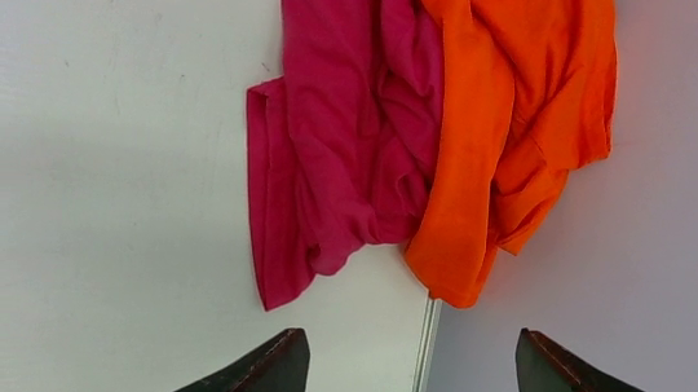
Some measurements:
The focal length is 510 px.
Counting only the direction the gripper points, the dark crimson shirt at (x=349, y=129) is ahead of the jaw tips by two hundred eighteen millimetres.
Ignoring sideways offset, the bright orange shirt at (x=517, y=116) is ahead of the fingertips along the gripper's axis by two hundred fifty-two millimetres.
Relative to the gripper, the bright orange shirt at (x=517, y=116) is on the right.
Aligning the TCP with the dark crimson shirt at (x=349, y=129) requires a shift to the left.
